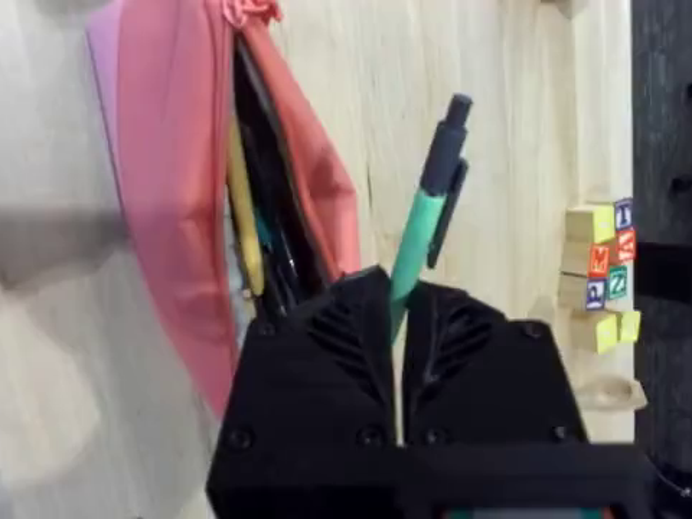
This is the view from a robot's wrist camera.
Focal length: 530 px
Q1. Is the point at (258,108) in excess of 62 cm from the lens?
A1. No

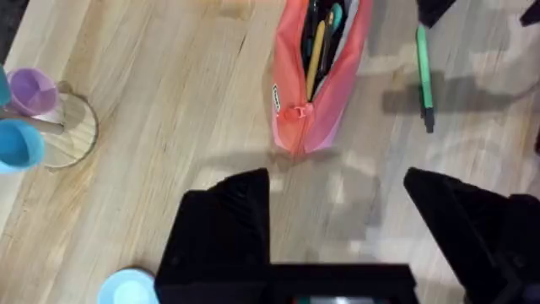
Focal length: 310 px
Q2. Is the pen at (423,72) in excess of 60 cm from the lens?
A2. No

